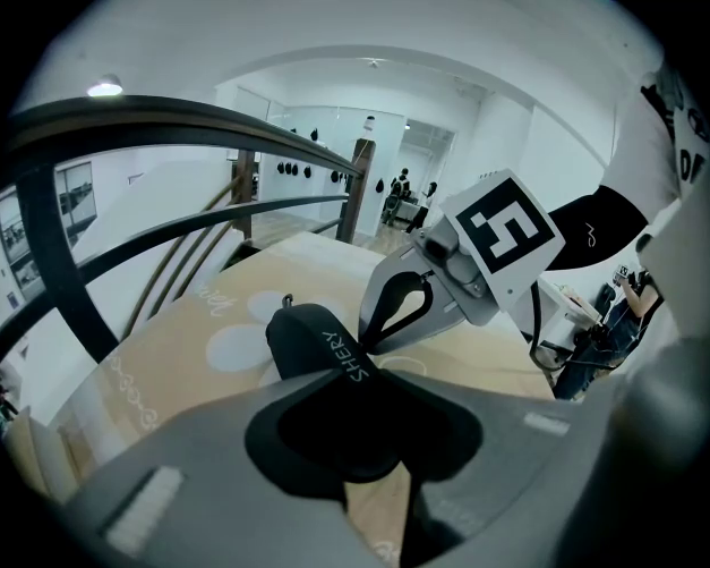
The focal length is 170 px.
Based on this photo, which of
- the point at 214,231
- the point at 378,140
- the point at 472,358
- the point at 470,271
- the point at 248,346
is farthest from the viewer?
the point at 378,140

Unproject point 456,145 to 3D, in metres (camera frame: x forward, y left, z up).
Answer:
(2.184, -1.726, 2.371)

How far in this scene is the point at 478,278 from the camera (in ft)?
0.385

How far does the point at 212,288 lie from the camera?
207 mm

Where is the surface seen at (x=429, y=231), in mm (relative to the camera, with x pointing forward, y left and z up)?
(128, -60, 42)

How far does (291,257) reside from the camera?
0.332 metres

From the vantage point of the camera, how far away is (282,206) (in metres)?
0.557

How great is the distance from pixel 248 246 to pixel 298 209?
1.972 meters

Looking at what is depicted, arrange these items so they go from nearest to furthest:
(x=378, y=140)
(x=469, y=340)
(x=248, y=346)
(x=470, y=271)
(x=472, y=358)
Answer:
1. (x=470, y=271)
2. (x=248, y=346)
3. (x=472, y=358)
4. (x=469, y=340)
5. (x=378, y=140)

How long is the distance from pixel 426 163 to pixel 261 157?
384.0 centimetres

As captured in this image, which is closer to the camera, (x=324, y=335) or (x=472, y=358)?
(x=324, y=335)

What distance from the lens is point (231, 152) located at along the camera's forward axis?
2.093m

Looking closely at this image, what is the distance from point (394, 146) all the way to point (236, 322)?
3.528 metres

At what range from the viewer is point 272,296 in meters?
0.228

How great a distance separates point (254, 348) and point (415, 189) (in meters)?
4.866

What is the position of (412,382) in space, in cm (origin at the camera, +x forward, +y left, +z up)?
(7.9, -3.0, -5.1)

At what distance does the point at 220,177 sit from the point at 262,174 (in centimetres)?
225.0

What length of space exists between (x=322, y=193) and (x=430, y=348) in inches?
146.19

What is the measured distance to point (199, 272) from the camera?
1528mm

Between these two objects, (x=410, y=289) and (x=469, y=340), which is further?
(x=469, y=340)

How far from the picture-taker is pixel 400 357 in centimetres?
19.0

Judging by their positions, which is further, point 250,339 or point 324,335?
point 250,339

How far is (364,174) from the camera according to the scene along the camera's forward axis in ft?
4.240
